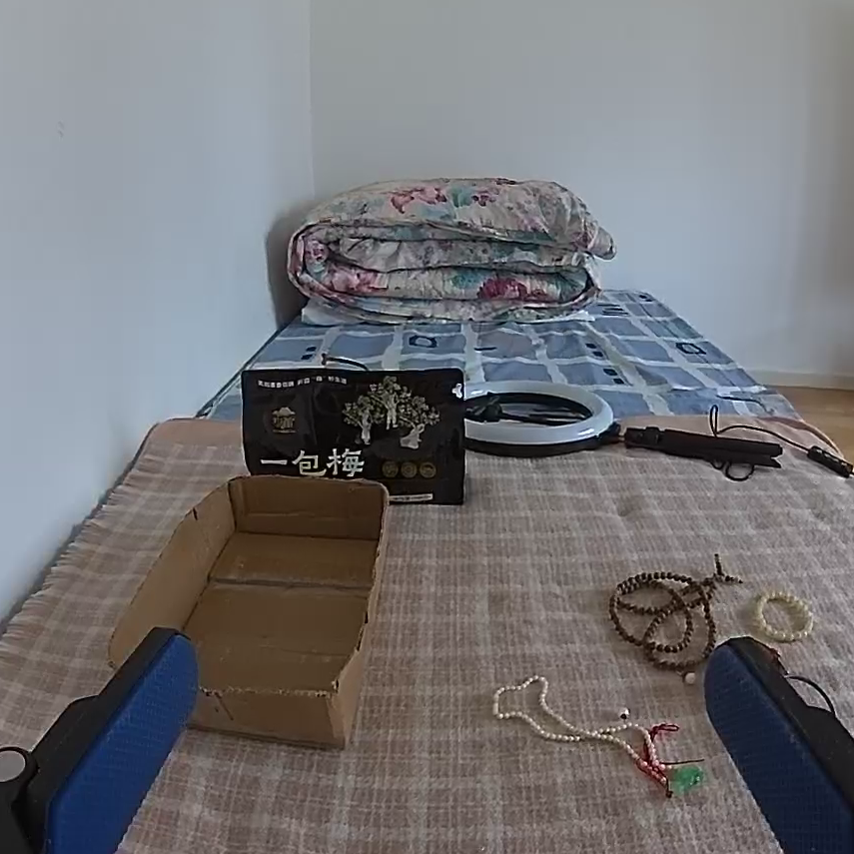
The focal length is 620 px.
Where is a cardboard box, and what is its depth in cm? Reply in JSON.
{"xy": [268, 573], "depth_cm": 53.2}
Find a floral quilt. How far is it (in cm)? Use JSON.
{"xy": [433, 249], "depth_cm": 134.2}
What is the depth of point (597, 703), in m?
0.404
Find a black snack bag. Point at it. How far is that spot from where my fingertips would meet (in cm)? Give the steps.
Where the fingertips would meet: pixel (443, 621), depth ≈ 13.1 cm
Black snack bag: pixel (384, 425), depth ≈ 63.0 cm
Ahead = object depth - fingertip depth = 63.0 - 13.1 = 49.9 cm
Right of the fingertips ≈ -6.2 cm
Down from the fingertips ≈ -7.2 cm
Distance = √(ahead² + right² + down²) = √(49.9² + (-6.2)² + (-7.2)²) = 50.8 cm
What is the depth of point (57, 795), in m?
0.062
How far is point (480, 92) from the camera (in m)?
1.576
